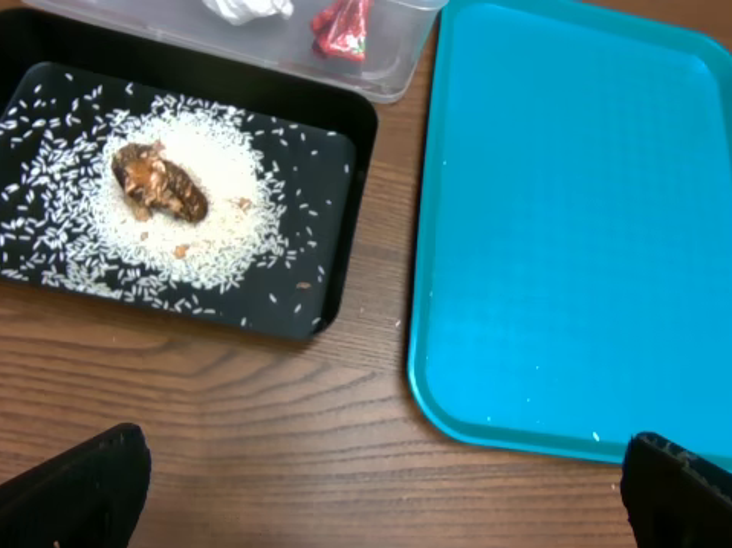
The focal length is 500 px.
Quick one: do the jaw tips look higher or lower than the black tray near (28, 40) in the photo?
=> The jaw tips are lower in the photo.
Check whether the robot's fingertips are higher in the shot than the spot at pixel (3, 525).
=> Yes.
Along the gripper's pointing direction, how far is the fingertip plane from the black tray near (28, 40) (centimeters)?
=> 31.0 centimeters along the approach axis.
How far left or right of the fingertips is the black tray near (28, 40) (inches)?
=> Just about 9.9 inches left.
